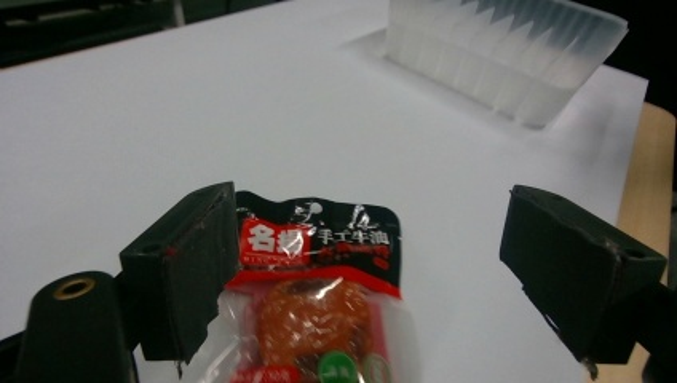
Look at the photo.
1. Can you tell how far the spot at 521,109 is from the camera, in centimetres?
Roughly 36.2cm.
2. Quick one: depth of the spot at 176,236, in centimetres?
It's 6.9cm away.
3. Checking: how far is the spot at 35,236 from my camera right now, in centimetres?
About 20.6cm from the camera.
